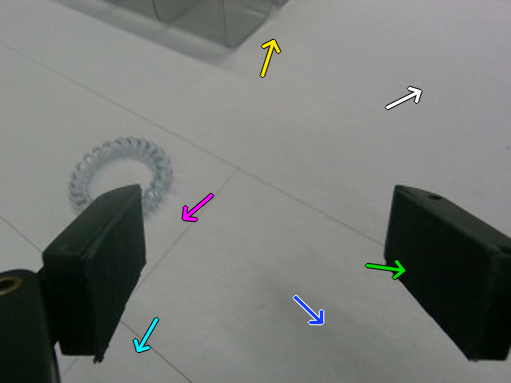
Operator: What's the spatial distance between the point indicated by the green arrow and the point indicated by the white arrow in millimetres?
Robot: 157
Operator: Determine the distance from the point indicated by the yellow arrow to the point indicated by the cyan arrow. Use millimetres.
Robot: 209
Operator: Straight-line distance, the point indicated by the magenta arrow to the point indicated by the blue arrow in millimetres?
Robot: 79
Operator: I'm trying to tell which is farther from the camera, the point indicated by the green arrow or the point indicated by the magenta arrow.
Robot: point indicated by the magenta arrow
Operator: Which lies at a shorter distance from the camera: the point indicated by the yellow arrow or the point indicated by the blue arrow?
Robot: point indicated by the blue arrow
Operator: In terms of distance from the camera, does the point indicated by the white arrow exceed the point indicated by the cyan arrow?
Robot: Yes.
